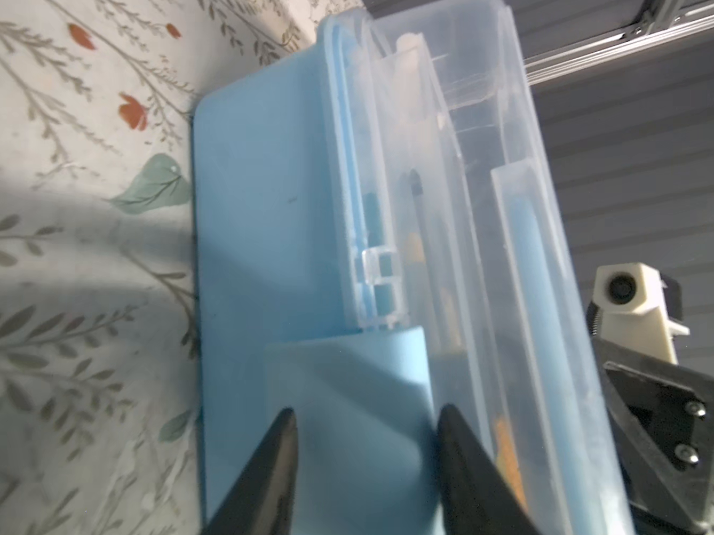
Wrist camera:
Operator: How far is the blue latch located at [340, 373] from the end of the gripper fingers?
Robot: 0.7 inches.
